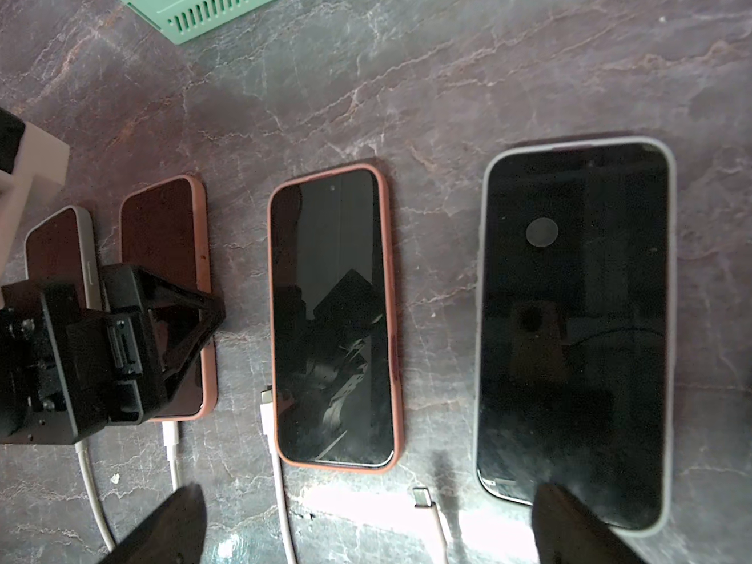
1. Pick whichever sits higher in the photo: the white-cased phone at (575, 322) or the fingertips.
the white-cased phone at (575, 322)
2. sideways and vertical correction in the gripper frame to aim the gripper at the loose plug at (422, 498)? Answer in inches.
right: 1.0 inches / down: 2.6 inches
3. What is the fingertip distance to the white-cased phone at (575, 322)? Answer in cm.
11.8 centimeters
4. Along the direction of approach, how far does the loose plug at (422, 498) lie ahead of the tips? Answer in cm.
5.3 centimeters
